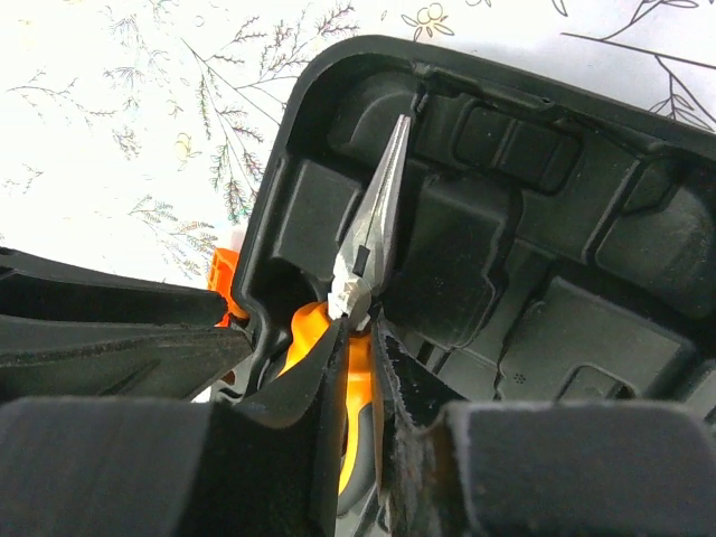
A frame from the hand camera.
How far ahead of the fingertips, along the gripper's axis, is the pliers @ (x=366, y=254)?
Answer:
1.2 centimeters along the approach axis.
